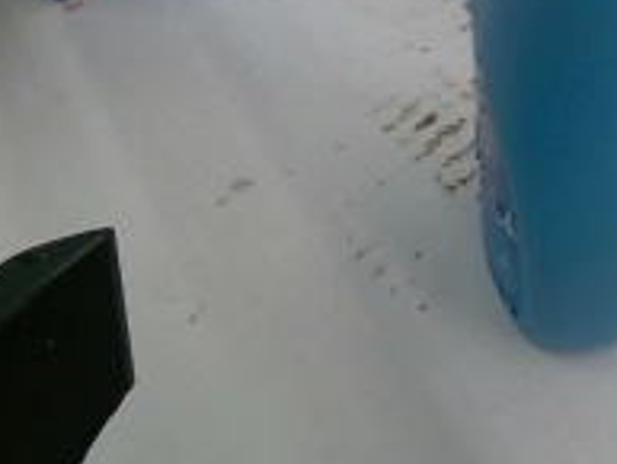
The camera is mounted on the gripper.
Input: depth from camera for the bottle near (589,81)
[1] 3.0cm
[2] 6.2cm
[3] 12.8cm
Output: 3
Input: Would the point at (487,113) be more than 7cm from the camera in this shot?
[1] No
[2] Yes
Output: 2
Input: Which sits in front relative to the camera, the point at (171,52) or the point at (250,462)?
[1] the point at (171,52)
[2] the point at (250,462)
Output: 2
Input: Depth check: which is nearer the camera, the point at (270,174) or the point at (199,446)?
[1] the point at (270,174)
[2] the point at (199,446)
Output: 2
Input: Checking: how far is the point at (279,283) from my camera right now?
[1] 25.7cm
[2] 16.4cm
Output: 1
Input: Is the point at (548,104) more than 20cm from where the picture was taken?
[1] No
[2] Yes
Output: 1
